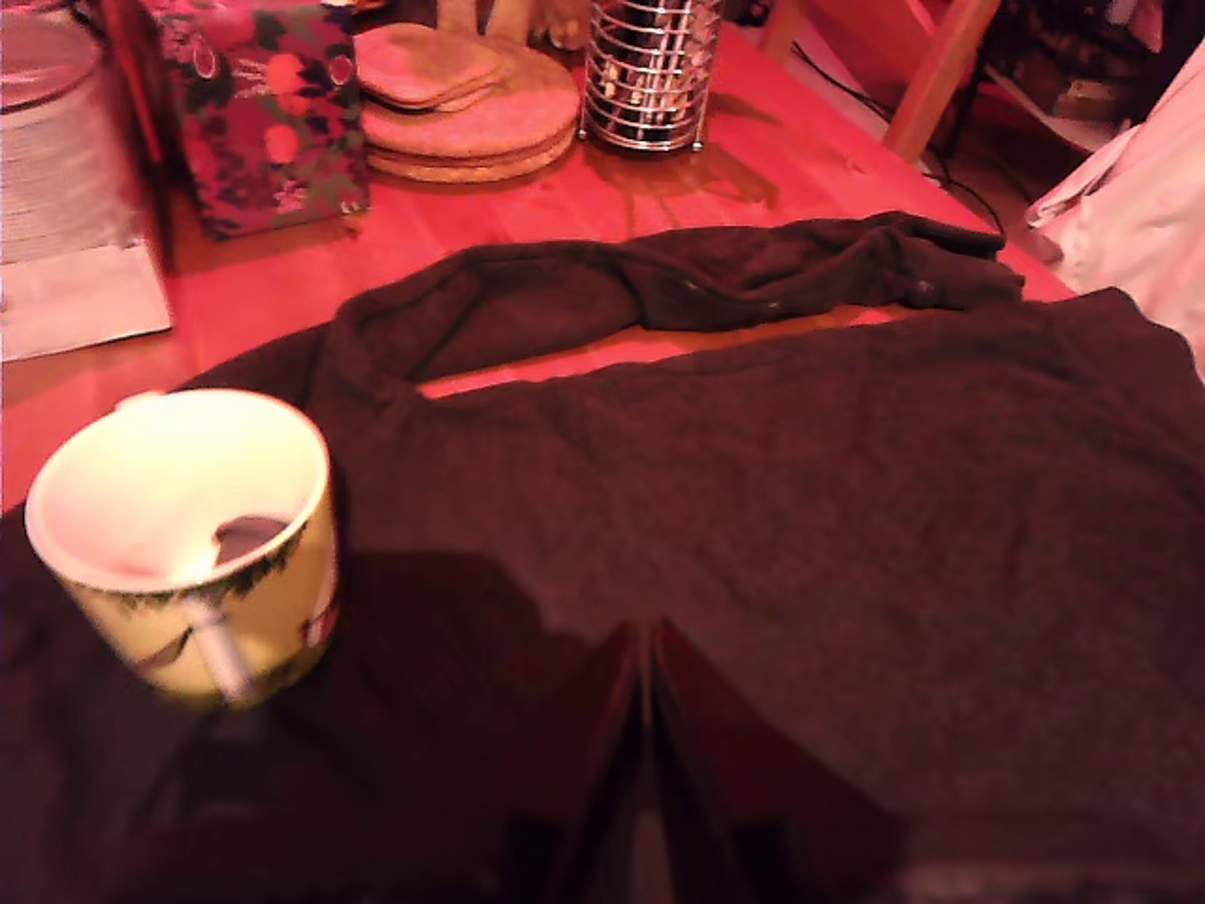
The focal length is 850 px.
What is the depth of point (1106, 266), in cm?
65.8
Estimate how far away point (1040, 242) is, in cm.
68.1
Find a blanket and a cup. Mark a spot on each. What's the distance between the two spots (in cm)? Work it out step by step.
Blanket: at (848, 528), depth: about 37.3 cm
Cup: at (181, 539), depth: about 29.8 cm
Gap in the image plane: about 25.4 cm
Depth gap = 37.3 - 29.8 = 7.5 cm
Distance = sqrt(gap in the image plane^2 + depth gap^2) = sqrt(25.4^2 + 7.5^2) = 26.5 cm
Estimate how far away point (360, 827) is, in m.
0.266
